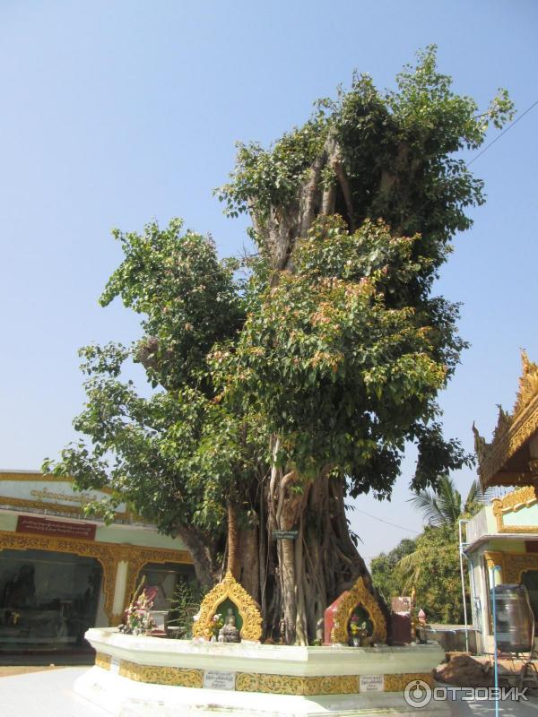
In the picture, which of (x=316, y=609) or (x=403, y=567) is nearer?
(x=316, y=609)

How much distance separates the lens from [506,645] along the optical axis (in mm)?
8766

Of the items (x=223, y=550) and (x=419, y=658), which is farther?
(x=223, y=550)

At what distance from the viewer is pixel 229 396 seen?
6805 mm

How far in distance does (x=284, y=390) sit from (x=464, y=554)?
49.5 ft

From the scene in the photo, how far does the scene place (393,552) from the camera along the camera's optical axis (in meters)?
37.2

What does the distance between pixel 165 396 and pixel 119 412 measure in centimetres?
79

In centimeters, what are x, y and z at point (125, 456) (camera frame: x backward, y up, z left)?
(-882, -146, 213)

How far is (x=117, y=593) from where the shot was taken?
44.3ft

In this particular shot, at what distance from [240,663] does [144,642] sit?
120 centimetres

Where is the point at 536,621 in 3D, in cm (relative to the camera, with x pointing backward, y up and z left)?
(-1473, -651, -663)

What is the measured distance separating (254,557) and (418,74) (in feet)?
25.1

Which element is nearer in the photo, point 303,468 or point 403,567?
point 303,468

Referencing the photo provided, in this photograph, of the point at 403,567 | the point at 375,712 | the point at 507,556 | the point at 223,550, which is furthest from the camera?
the point at 403,567

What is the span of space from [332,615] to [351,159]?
6431mm

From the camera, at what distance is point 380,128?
29.0 ft

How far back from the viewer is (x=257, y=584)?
8234mm

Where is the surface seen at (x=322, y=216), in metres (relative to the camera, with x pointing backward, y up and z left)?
(-8.86, 2.12, -0.79)

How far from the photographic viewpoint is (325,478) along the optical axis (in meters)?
8.29

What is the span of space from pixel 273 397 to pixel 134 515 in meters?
8.53

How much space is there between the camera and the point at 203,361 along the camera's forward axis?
963 centimetres

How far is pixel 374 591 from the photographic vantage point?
8.06 metres

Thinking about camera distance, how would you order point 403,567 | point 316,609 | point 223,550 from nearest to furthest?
point 316,609 < point 223,550 < point 403,567
